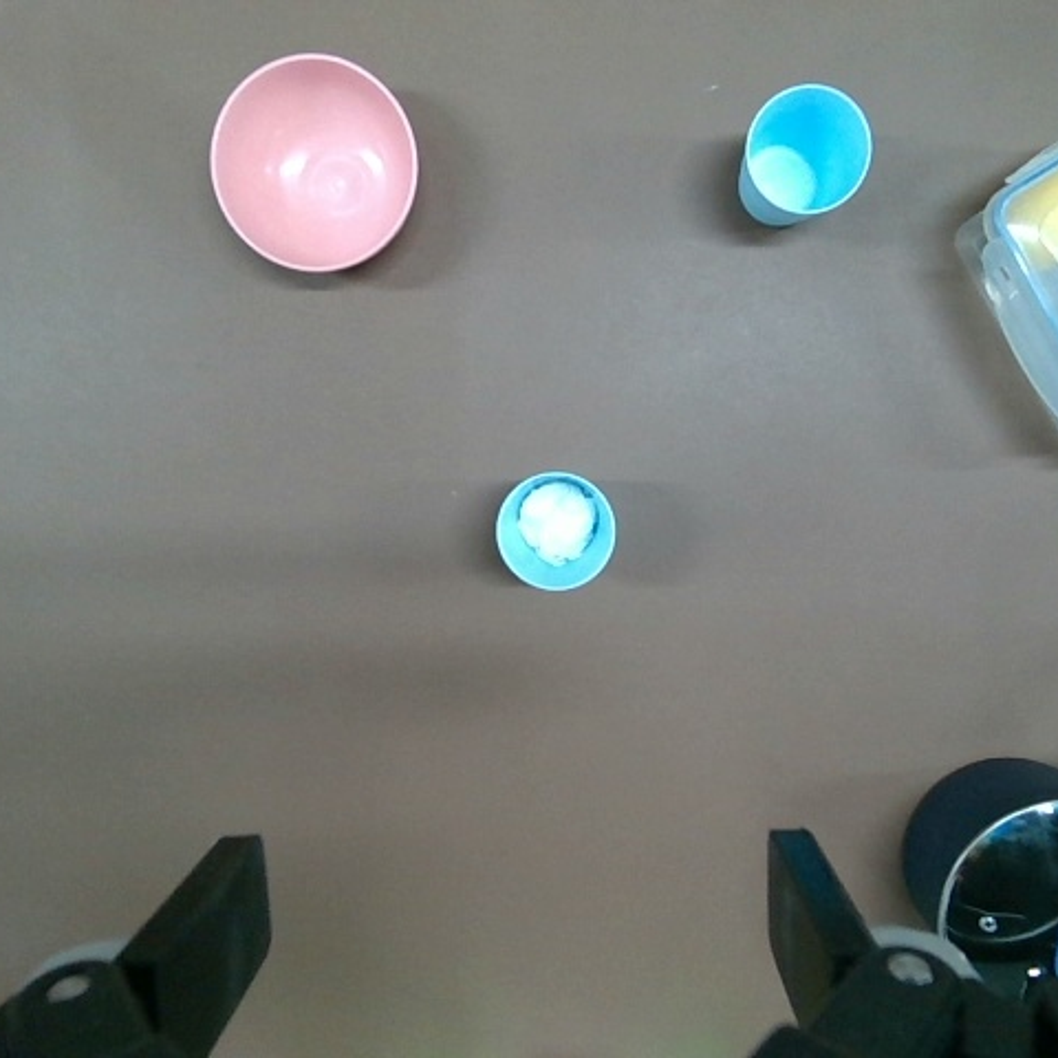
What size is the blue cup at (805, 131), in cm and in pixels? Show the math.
Actual size ≈ 8.5 cm
Edge pixels: (805, 84), (805, 217)
Size in the image = 217 - 84 = 133 px
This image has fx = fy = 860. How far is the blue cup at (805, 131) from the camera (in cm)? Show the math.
Distance = focal length * actual size / size in the image = 860 * 8.5 / 133 = 55.0 cm
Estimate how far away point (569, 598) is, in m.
0.636
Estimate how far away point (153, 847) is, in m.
0.665
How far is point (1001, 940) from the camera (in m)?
0.604
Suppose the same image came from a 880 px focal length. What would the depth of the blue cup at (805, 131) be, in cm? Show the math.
Distance = focal length * actual size / size in the image = 880 * 8.5 / 133 = 56.2 cm
